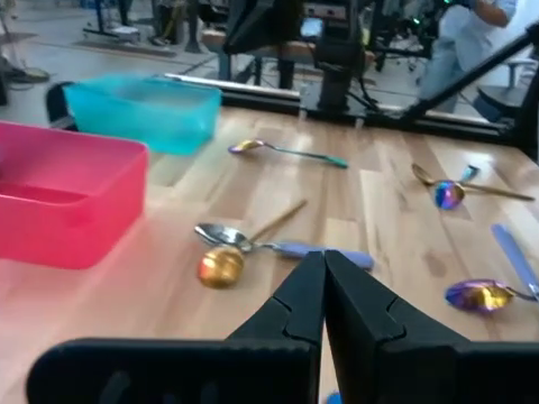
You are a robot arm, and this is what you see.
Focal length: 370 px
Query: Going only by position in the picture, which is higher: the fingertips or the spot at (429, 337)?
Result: the fingertips
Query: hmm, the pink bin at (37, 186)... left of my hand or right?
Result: left
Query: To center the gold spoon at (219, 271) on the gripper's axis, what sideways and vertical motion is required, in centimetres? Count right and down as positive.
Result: -7, 10
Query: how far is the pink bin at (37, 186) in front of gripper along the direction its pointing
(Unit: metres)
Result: 0.28
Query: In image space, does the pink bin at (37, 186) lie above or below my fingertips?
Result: above
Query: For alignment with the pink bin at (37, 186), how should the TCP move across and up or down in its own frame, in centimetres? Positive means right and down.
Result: -29, 6
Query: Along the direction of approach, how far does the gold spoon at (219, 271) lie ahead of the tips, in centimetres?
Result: 17
